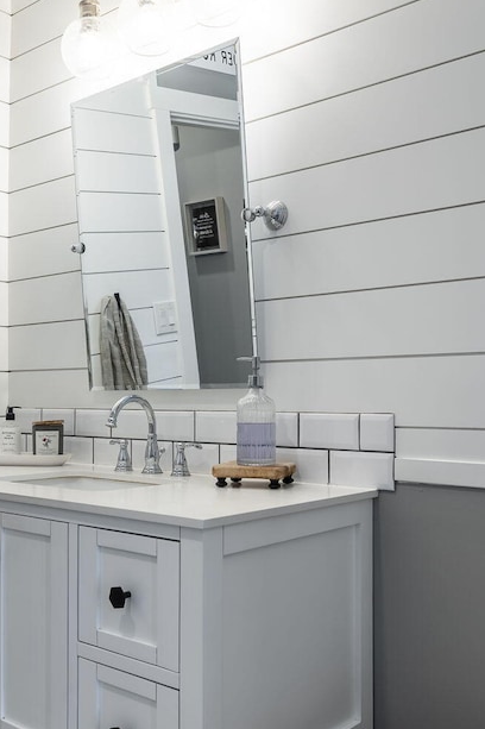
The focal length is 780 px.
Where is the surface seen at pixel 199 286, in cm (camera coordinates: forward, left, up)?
(187, 11, 19)

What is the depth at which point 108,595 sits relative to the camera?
1295 millimetres

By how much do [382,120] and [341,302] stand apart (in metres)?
0.37

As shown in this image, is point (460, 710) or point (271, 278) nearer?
point (460, 710)

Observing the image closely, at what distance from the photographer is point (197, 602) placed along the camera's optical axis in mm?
1145

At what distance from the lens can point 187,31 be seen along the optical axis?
1.98 metres

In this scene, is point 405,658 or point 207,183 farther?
point 207,183

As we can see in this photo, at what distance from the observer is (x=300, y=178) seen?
1742 mm

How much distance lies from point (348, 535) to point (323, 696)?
0.30m

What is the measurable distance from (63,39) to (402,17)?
0.93 meters

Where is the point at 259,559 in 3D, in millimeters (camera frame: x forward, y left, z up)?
(1284, -29, -326)

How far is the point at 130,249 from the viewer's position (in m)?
2.03

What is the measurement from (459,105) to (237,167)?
20.2 inches

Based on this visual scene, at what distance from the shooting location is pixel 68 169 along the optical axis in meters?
2.26

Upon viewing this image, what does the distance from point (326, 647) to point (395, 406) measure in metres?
0.49

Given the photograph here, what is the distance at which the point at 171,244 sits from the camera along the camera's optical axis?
6.31ft

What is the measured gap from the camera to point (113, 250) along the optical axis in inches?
81.6

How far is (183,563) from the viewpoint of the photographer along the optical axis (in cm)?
118

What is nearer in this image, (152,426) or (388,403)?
(388,403)

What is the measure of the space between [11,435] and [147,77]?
1.04 metres

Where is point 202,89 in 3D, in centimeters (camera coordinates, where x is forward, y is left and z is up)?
(187, 10, 65)
